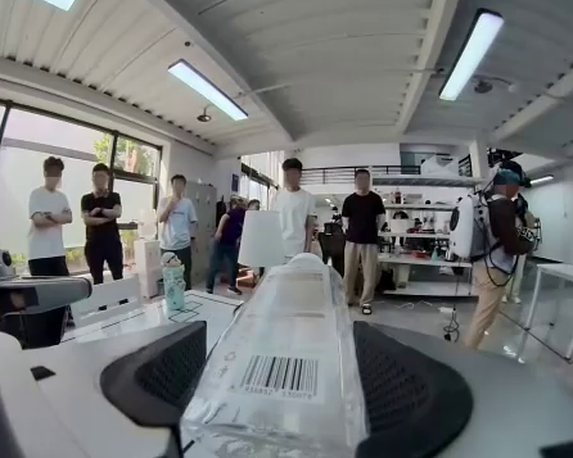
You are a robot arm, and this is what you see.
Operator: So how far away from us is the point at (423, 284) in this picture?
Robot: 279.3 centimeters
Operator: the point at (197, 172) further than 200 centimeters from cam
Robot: yes
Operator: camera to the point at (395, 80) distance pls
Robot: 187.6 centimeters
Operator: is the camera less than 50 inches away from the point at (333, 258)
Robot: no
